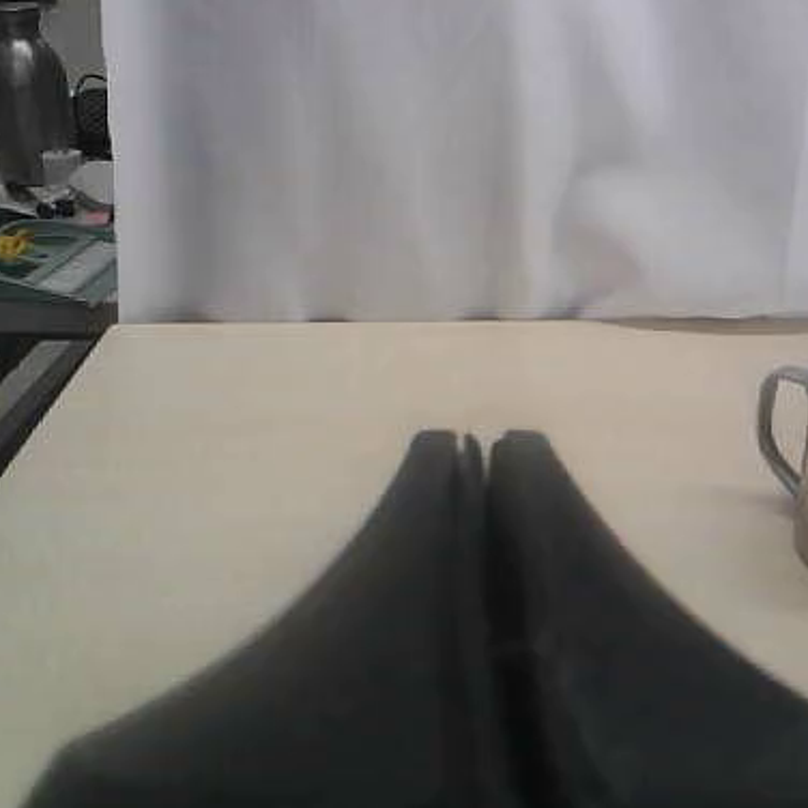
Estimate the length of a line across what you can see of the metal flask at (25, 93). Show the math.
Actual size ≈ 17.6 cm
Edges: (13, 4), (38, 182)
Size in the image = √((38 - 13)² + (182 - 4)²) = 180 px
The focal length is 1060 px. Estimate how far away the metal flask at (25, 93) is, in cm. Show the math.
Distance = focal length · actual size / size in the image = 1060 · 17.6 / 180 = 103.6 cm
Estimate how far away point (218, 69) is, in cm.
64.3
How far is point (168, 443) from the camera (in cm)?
57.2
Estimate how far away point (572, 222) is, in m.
0.68
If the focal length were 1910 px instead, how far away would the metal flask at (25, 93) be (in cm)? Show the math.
Distance = focal length · actual size / size in the image = 1910 · 17.6 / 180 = 186.8 cm
